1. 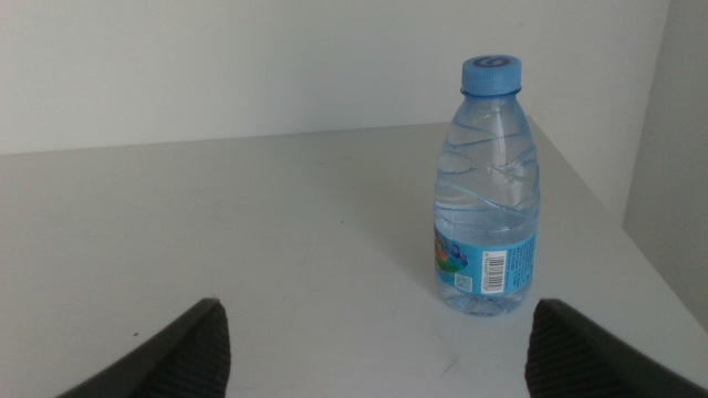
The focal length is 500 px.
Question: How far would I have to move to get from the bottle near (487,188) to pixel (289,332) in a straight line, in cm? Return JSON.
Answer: {"result_cm": 16.6}

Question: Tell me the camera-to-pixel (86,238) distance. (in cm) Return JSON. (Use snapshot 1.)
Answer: {"result_cm": 46.4}

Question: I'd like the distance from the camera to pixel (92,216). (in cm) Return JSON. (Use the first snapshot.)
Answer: {"result_cm": 49.9}

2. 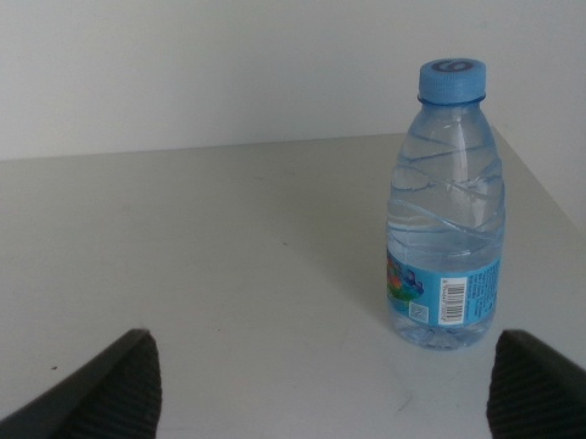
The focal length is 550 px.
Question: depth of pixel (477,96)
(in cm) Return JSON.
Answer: {"result_cm": 26.7}

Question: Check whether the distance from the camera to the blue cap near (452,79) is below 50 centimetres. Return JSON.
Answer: {"result": true}

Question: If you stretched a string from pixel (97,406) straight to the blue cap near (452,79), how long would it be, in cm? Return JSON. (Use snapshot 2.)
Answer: {"result_cm": 22.7}

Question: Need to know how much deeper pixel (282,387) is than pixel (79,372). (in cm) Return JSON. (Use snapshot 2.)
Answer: {"result_cm": 23.1}

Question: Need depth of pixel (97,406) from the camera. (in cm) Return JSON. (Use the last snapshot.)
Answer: {"result_cm": 8.6}

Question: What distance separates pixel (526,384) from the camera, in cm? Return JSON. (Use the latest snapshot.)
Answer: {"result_cm": 10.1}

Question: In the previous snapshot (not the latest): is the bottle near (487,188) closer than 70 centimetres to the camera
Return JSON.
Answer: {"result": true}

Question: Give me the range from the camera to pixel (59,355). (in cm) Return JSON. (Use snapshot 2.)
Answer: {"result_cm": 36.1}

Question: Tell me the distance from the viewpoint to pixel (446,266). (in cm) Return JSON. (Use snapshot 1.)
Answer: {"result_cm": 33.6}

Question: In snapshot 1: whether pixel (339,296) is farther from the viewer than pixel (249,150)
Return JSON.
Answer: {"result": false}

